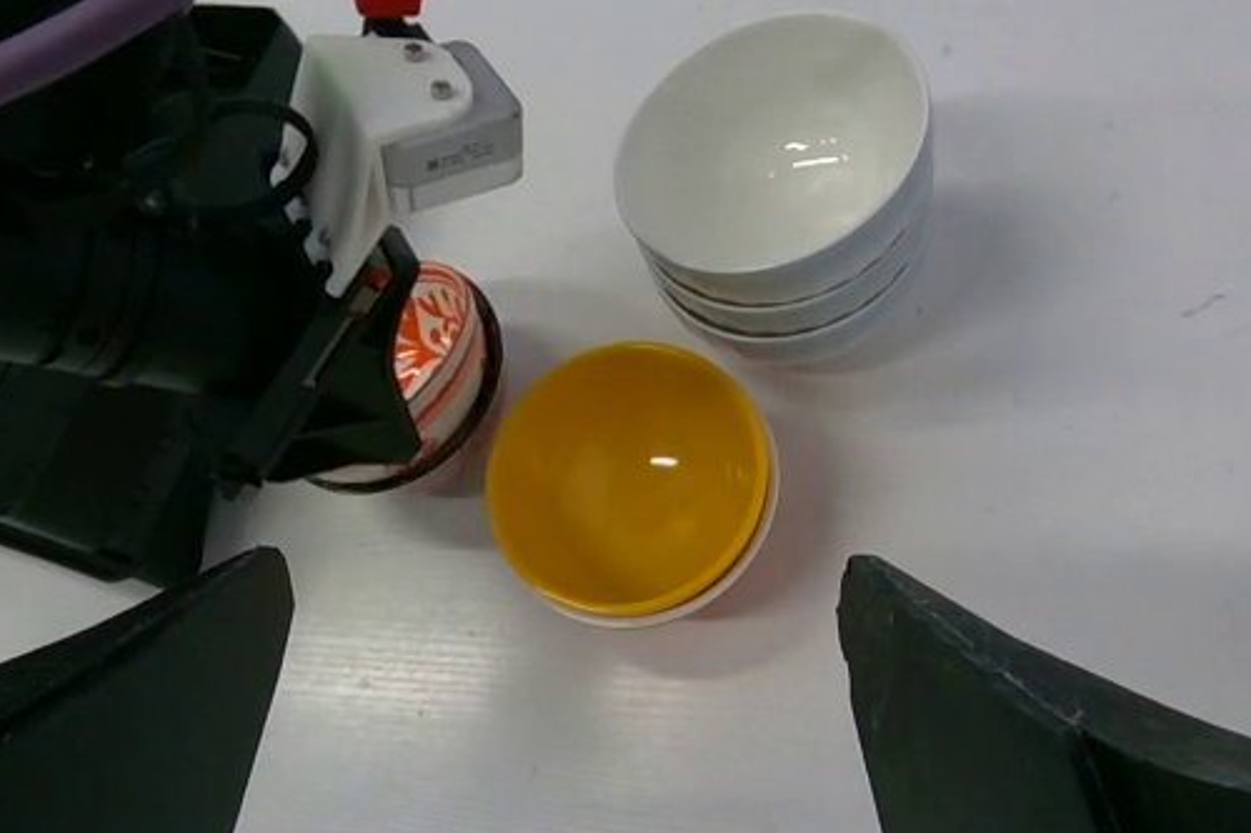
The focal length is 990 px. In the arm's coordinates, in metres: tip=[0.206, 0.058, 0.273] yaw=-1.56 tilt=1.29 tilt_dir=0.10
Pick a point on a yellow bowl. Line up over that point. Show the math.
Yellow bowl: pixel (631, 464)
Going straight down, the gripper lands at: (792, 753)
Error right in the picture: about -0.055 m
Error up in the picture: about 0.117 m
Picture right, in the arm's axes = (cos(yaw), sin(yaw)) = (cos(-1.56), sin(-1.56)) = (0.011, -1.000)
Picture up, in the arm's axes = (-sin(yaw), cos(yaw)) = (1.000, 0.011)
Move = error right * picture right + error up * picture up = -0.055 * (0.011, -1.000) + 0.117 * (1.000, 0.011) = (0.116, 0.056) m
Target = tip + move = (0.206, 0.058) + (0.116, 0.056) = (0.322, 0.114) m
Length of the move = sqrt(0.116^2 + 0.056^2) = 0.129 m
Lined up to begin with (within 0.02 m)? 0.129 >= 0.02, so no
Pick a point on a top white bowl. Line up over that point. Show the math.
Top white bowl: pixel (764, 156)
Going straight down, the gripper lands at: (792, 753)
Error right in the picture: about 0.017 m (as if seen from straight overhead; perspective puts the point's pixel left of the landing spot)
Error up in the picture: about 0.219 m
Picture right, in the arm's axes = (cos(yaw), sin(yaw)) = (cos(-1.56), sin(-1.56)) = (0.011, -1.000)
Picture up, in the arm's axes = (-sin(yaw), cos(yaw)) = (1.000, 0.011)
Move = error right * picture right + error up * picture up = 0.017 * (0.011, -1.000) + 0.219 * (1.000, 0.011) = (0.219, -0.015) m
Target = tip + move = (0.206, 0.058) + (0.219, -0.015) = (0.425, 0.043) m
Length of the move = sqrt(0.219^2 + (-0.015)^2) = 0.220 m
Lined up to begin with (within 0.02 m)? 0.220 >= 0.02, so no
